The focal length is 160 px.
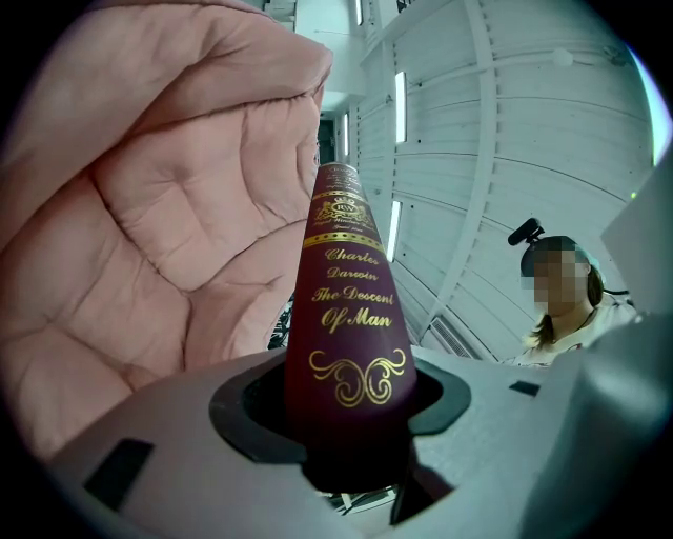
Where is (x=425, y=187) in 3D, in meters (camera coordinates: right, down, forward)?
(1.403, -1.295, 2.210)

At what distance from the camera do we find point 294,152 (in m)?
0.318

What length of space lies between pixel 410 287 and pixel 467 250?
1.717 metres

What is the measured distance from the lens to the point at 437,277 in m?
2.407

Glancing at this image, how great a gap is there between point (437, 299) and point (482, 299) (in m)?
0.678

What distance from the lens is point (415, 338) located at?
2748mm

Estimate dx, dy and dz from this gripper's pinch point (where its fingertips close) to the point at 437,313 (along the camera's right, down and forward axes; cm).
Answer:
(164.5, 69.3, 221.6)

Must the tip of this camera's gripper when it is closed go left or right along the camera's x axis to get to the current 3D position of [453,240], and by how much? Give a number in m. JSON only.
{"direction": "right", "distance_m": 1.636}

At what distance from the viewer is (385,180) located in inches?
127.10

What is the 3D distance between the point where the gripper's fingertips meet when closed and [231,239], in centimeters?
38.6

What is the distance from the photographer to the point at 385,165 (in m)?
3.060

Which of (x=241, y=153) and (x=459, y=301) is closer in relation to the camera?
(x=241, y=153)

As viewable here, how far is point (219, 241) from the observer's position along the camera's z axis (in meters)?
0.325

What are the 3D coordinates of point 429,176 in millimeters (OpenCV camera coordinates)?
(1408, -1418, 2048)

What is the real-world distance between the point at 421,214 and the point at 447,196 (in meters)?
0.645

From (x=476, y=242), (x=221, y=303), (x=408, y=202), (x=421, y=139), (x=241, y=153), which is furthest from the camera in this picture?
(x=408, y=202)

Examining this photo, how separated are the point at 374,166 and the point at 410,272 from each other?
2673 millimetres

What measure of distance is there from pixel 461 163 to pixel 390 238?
5.698ft

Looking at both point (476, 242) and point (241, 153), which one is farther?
point (476, 242)

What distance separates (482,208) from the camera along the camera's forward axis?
1.376 m

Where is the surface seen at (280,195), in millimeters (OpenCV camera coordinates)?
(-152, -191, 380)

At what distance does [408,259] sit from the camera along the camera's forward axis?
316.5 cm

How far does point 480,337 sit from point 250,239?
2.741 metres

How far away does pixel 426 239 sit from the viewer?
2.512 meters

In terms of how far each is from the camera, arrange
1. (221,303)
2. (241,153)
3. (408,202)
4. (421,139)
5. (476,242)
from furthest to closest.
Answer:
(408,202) → (421,139) → (476,242) → (221,303) → (241,153)

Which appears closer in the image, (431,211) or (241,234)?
(241,234)

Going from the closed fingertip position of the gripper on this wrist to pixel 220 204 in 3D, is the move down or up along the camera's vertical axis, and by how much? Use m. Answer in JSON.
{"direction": "up", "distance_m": 0.195}
